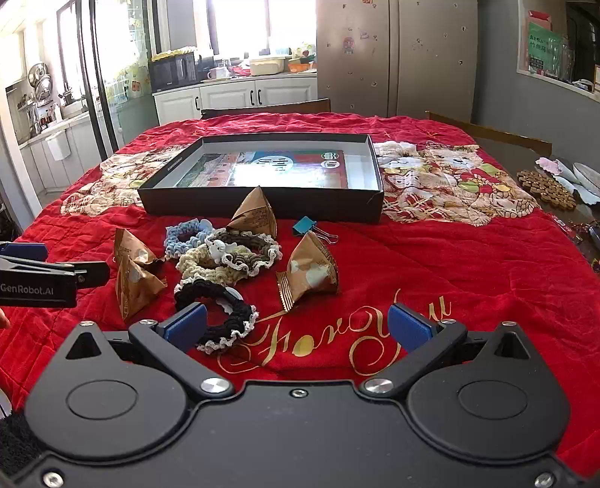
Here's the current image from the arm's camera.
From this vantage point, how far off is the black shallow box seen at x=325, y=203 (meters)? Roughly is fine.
0.31 m
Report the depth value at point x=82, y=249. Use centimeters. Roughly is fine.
30 cm
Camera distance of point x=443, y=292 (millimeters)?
225 mm
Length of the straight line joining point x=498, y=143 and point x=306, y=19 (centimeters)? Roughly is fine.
191 cm
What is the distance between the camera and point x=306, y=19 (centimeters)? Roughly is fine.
174 cm
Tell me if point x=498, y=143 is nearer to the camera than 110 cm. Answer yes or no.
yes
